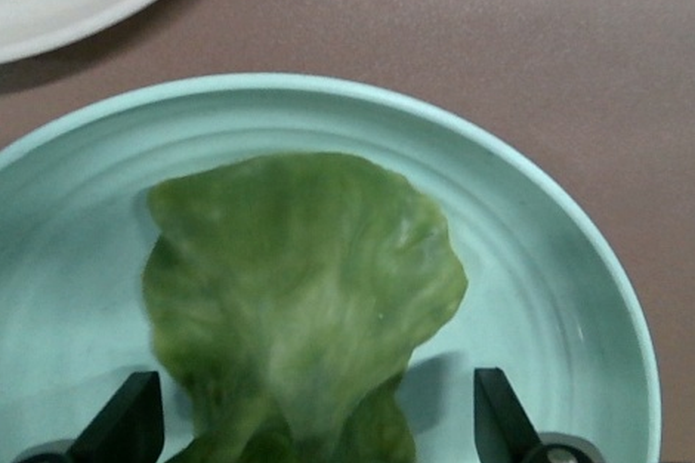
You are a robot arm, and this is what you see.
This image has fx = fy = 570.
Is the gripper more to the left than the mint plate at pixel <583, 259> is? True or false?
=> True
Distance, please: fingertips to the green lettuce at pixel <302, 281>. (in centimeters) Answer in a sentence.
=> The green lettuce at pixel <302, 281> sits 4.7 centimeters from the gripper's fingertips.
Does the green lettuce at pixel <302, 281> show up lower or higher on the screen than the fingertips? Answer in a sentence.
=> The green lettuce at pixel <302, 281> is higher in the photo.
